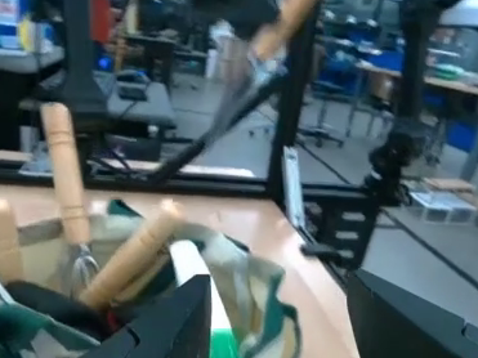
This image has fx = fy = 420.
Measured left/right from the fingertips, the pale wooden tool handle at pixel (0,240) sits 143 millimetres left.
For the fingertips to be even with the pale wooden tool handle at pixel (0,240), the arm must advance 115 millimetres.
